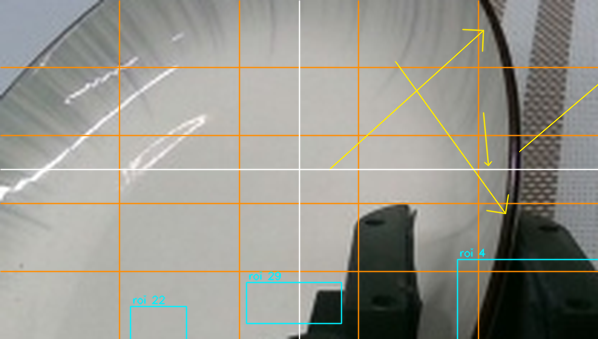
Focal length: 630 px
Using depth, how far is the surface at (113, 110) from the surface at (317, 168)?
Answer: approximately 7cm
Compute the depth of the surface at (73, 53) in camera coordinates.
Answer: approximately 19cm
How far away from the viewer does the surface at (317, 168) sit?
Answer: approximately 15cm
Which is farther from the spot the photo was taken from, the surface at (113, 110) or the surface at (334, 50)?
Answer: the surface at (113, 110)
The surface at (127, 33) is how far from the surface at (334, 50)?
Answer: approximately 6cm
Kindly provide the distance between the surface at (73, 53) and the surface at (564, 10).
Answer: approximately 15cm
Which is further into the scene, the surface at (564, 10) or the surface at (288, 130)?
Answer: the surface at (564, 10)
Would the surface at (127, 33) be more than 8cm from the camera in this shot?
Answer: yes
